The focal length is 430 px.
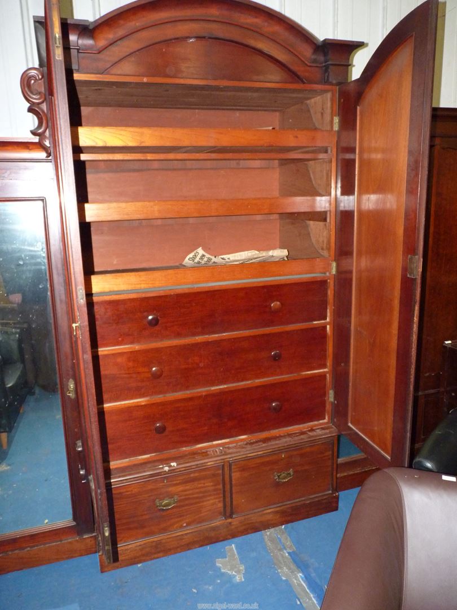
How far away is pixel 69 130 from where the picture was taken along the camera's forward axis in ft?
3.79

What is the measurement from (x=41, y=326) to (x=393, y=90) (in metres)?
1.56

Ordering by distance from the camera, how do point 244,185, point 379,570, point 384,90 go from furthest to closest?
point 244,185 → point 384,90 → point 379,570

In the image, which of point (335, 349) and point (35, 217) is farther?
point (335, 349)

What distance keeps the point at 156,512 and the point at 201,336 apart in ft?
2.60

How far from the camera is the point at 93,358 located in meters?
1.66

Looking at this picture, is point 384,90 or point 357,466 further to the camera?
point 357,466

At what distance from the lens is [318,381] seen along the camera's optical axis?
2.02 meters

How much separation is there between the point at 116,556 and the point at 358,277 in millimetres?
1547

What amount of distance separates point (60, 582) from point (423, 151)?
6.99ft

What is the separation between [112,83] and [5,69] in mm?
520

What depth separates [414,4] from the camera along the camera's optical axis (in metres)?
2.27

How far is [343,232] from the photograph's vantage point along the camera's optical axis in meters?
1.82

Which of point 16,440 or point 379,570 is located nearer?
point 379,570

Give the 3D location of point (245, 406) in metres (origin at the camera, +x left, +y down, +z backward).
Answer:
(-0.08, 0.46, -1.93)

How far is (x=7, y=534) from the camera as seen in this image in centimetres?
182

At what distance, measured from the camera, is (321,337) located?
6.50 ft

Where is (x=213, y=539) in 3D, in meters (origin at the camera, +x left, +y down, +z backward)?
(0.07, 1.08, -1.97)

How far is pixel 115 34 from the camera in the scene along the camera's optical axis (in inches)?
58.9

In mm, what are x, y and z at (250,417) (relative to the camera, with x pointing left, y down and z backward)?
(-102, 510, -1952)

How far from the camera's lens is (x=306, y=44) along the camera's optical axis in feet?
5.63

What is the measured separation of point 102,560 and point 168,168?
1726 millimetres

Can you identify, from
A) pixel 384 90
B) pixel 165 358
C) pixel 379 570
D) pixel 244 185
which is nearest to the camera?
pixel 379 570
